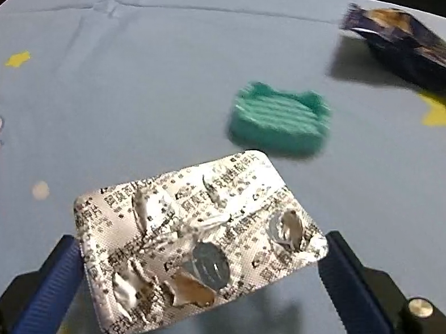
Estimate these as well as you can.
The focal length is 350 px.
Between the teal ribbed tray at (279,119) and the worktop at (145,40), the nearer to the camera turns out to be the teal ribbed tray.
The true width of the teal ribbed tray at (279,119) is 2 in.
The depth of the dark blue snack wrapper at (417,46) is 8 in.
